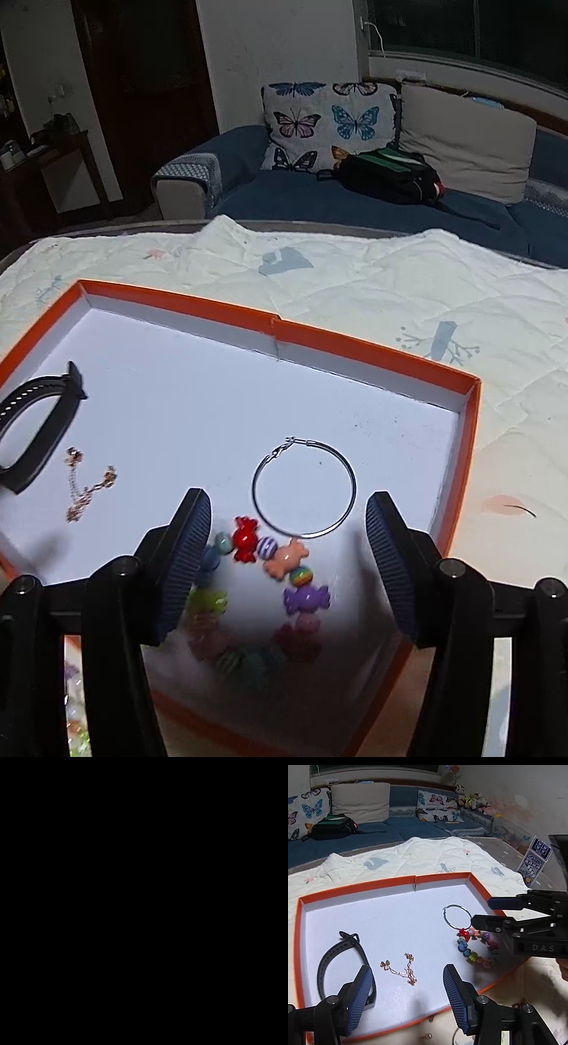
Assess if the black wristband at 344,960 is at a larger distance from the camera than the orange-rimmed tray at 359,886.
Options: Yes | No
No
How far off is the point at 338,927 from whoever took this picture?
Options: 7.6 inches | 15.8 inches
7.6 inches
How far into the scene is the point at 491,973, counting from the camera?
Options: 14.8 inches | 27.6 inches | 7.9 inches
7.9 inches
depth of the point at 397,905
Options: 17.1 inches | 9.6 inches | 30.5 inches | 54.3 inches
9.6 inches
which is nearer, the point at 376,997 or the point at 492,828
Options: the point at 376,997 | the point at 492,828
the point at 376,997
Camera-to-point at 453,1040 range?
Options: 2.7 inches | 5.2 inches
5.2 inches
